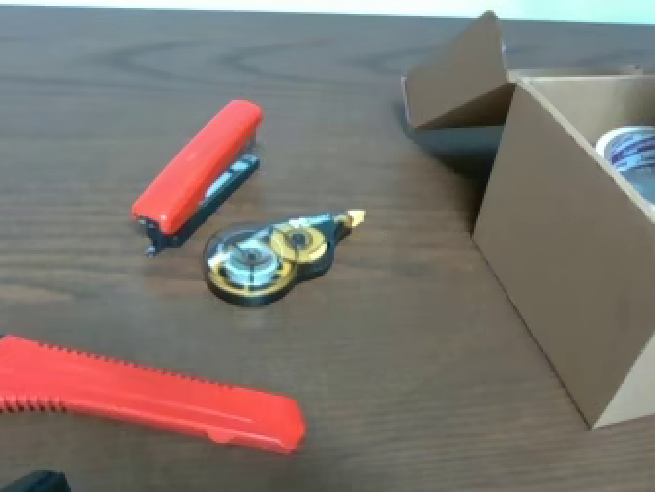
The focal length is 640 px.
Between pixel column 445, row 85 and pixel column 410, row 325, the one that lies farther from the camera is pixel column 445, row 85.
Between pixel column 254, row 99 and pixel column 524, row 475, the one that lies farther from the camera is pixel column 254, row 99.
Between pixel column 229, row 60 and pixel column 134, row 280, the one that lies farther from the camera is pixel column 229, row 60.
